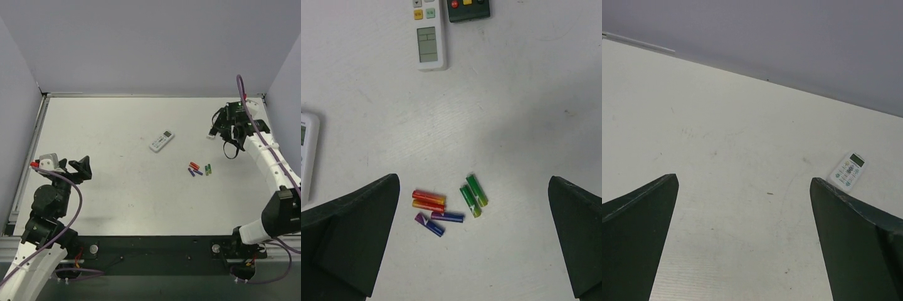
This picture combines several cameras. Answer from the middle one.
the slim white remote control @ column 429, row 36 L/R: left
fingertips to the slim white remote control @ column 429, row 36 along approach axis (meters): 0.19
